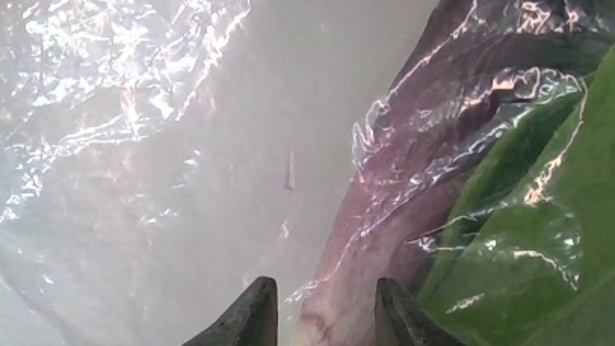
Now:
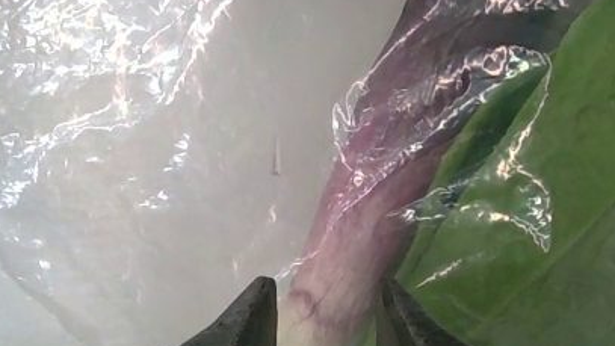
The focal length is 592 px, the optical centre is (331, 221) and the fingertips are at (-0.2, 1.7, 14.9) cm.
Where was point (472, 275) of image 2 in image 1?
[494, 310]
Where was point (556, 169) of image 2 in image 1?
[589, 202]
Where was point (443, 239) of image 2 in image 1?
[464, 270]
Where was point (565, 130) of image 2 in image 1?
[600, 161]
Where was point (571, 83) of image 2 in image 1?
[608, 111]
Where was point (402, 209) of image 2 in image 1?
[422, 237]
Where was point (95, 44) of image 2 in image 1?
[103, 55]
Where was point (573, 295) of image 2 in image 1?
[602, 335]
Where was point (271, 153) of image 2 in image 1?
[285, 166]
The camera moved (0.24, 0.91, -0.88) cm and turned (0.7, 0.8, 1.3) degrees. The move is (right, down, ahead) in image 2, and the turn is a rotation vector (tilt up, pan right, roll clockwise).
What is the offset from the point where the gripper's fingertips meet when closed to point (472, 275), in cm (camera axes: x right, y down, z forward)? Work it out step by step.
In image 1: (494, 310)
Lens distortion: small
Corrected for the turn = (494, 310) rotated by (-0.7, -0.8, -1.3) degrees = (487, 313)
Shift in y = 313 − 275 = 38 px
Pixels from centre = 313 − 221 = 92 px
Depth = (focal length × move down − pixels from centre × move ahead) / shift = (592 × 0.91 − 92 × (-0.88)) / 38 = (538.72 − (-80.96)) / 38 = 619.68 / 38 = 16.3 cm
Right of the camera = (x − centre x) × depth / focal length = (472 − 331) × 16.3 / 592 = 3.9 cm
Down from the camera = (y − centre y) × depth / focal length = (275 − 221) × 16.3 / 592 = 1.5 cm
From the fingertips = (right, down, depth) − fingertips = (3.9, 1.5, 16.3) − (-0.2, 1.7, 14.9) = (4.1, -0.2, 1.4) cm
Between the fingers? maybe
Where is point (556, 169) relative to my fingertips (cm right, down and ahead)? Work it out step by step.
In image 1: (589, 202)
Lens distortion: small
Corrected for the turn = (589, 202) rotated by (-0.7, -0.8, -1.3) degrees = (579, 204)
Shift in y = 204 − 169 = 35 px
Pixels from centre = 204 − 221 = -17 px
Depth = (focal length × move down − pixels from centre × move ahead) / shift = (592 × 0.91 − (-17) × (-0.88)) / 35 = (538.72 − 14.96) / 35 = 523.76 / 35 = 15.0 cm
Right of the camera = (x − centre x) × depth / focal length = (556 − 331) × 15.0 / 592 = 5.7 cm
Down from the camera = (y − centre y) × depth / focal length = (169 − 221) × 15.0 / 592 = -1.3 cm
From the fingertips = (right, down, depth) − fingertips = (5.7, -1.3, 15.0) − (-0.2, 1.7, 14.9) = (5.9, -3.0, 0.1) cm
Between the fingers? no
